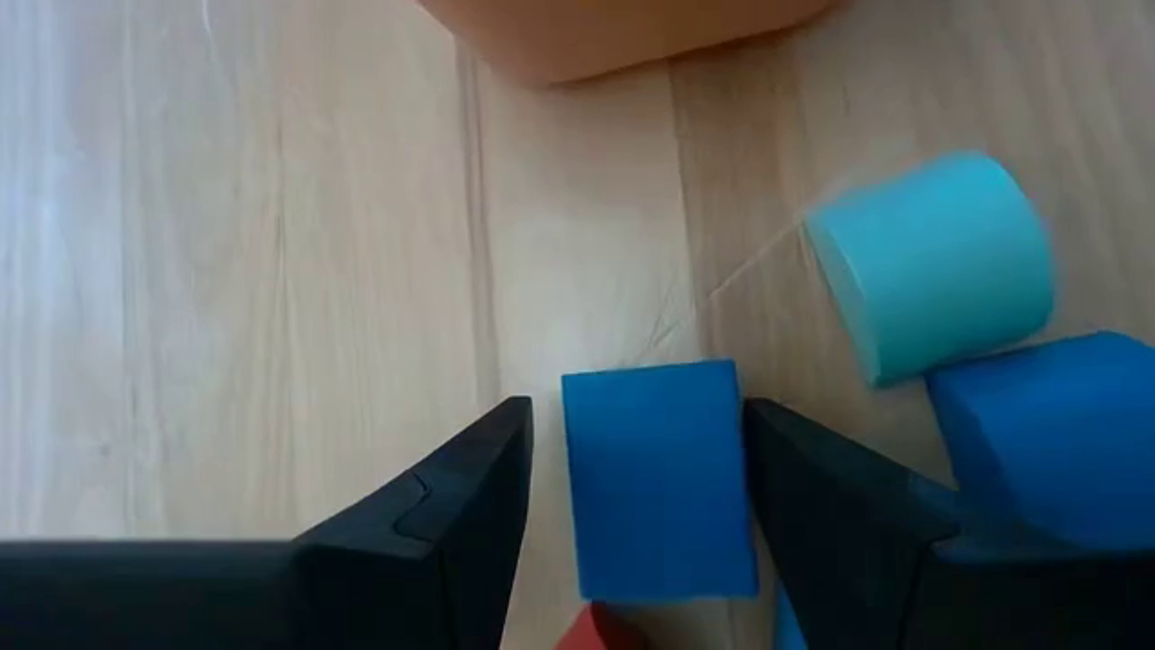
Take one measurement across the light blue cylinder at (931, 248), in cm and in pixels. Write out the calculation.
Real size ≈ 3.5 cm
Edge pixels: (902, 173), (974, 358)
Size in pixels = √((974 − 902)² + (358 − 173)²) = 199 px
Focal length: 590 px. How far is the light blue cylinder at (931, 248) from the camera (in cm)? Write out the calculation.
Depth = focal length × real size ÷ size in pixels = 590 × 3.5 ÷ 199 = 10.4 cm
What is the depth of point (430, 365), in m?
0.13
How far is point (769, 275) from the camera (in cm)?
11.9
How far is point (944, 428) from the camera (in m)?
0.11
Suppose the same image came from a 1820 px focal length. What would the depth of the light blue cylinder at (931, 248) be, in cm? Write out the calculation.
Depth = focal length × real size ÷ size in pixels = 1820 × 3.5 ÷ 199 = 32.0 cm
